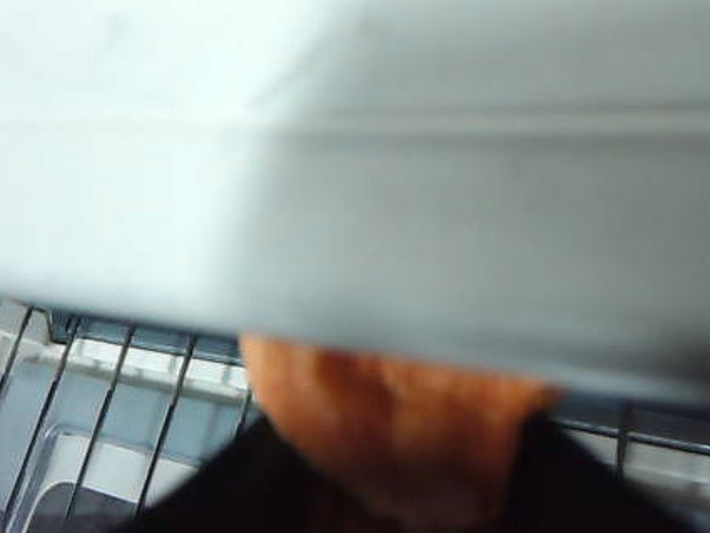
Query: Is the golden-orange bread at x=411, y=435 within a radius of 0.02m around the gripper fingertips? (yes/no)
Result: No
